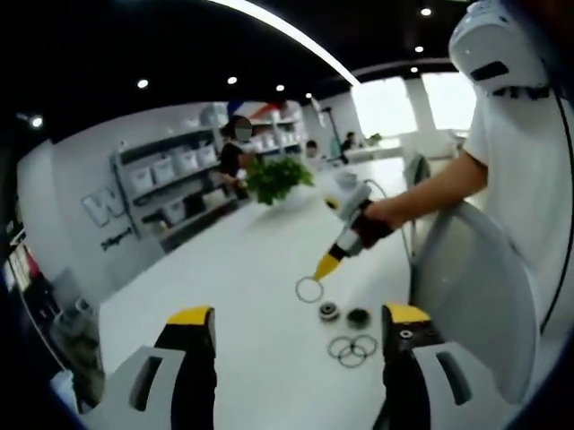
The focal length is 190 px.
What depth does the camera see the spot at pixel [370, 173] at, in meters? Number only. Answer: 1.322
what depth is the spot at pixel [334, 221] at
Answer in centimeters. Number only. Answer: 74.1
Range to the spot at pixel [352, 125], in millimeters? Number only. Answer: 4564
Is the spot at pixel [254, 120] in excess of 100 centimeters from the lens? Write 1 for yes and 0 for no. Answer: 1
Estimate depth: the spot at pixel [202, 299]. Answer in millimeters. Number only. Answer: 490
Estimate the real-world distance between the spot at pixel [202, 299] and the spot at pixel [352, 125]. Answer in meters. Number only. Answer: 5.286
